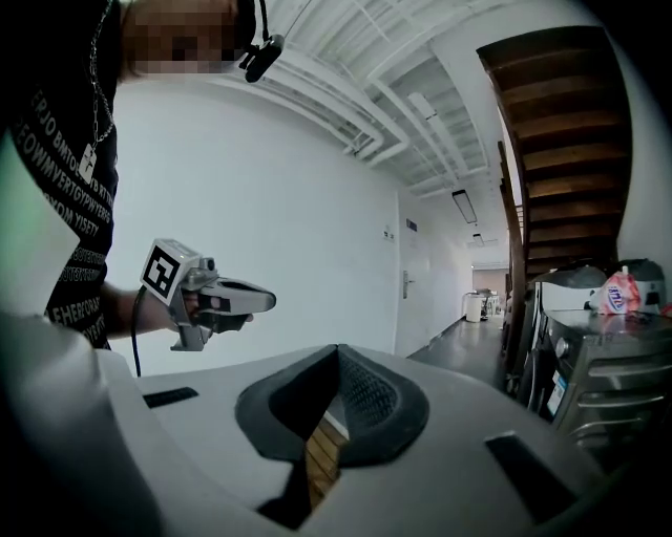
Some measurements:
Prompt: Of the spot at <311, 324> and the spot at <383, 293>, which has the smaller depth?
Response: The spot at <311, 324>

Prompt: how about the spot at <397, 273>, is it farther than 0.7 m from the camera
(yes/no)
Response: Yes

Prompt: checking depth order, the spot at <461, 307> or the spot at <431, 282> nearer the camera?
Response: The spot at <431, 282>

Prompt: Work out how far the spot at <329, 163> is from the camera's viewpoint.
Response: 1.23 m

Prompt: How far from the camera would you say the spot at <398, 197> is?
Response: 1.84 m

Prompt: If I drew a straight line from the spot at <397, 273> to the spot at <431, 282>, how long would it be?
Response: 1.04 m

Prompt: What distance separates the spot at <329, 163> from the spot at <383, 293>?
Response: 1.34 m

